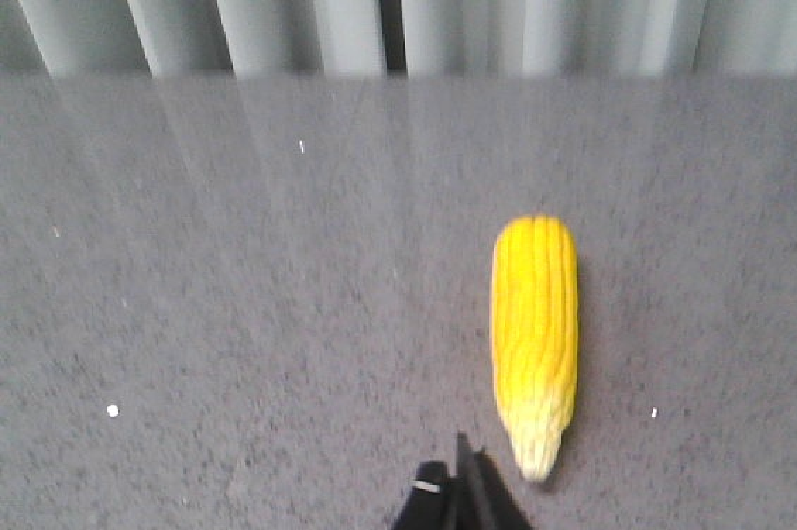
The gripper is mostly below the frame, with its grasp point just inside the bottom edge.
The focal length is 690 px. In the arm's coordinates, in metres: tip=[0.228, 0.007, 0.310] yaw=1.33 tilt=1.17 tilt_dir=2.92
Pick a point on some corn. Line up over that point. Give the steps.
Corn: pixel (533, 261)
Spot straight below the gripper: below the image
Error right in the image: about 0.037 m
Error up in the image: about 0.254 m
Image right, in the arm's axes = (cos(yaw), sin(yaw)) = (cos(1.33), sin(1.33)) = (0.238, 0.971)
Image up, in the arm's axes = (-sin(yaw), cos(yaw)) = (-0.971, 0.238)
Move = error right * image right + error up * image up = 0.037 * (0.238, 0.971) + 0.254 * (-0.971, 0.238) = (-0.238, 0.096) m
New position = tip + move = (0.228, 0.007) + (-0.238, 0.096) = (-0.010, 0.103) m
Distance to move = sqrt((-0.238)^2 + 0.096^2) = 0.257 m
Lined up already (within 0.02 m)? 0.257 >= 0.02, so no
